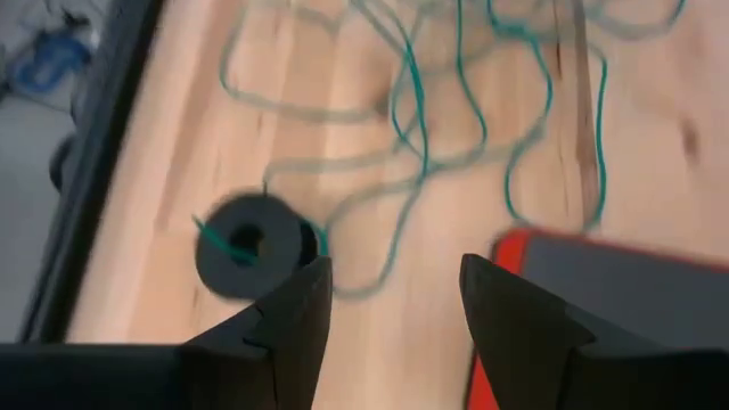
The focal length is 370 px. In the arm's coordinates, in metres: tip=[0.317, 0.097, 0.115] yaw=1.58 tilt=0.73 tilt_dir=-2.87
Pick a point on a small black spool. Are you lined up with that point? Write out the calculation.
Small black spool: pixel (254, 221)
Where the gripper would land if lowered vertically: (430, 308)
Offset right in the picture ≈ -0.099 m
Offset up in the picture ≈ 0.049 m
Picture right, in the arm's axes = (cos(yaw), sin(yaw)) = (cos(1.58), sin(1.58)) = (-0.009, 1.000)
Picture up, in the arm's axes = (-sin(yaw), cos(yaw)) = (-1.000, -0.009)
Move = offset right × picture right + offset up × picture up = -0.099 × (-0.009, 1.000) + 0.049 × (-1.000, -0.009) = (-0.048, -0.099) m
Goal = tip + move = (0.317, 0.097) + (-0.048, -0.099) = (0.269, -0.002) m
Distance to move = √((-0.048)² + (-0.099)²) = 0.110 m
Lined up (within 0.02 m)? 0.110 ≥ 0.02, so no
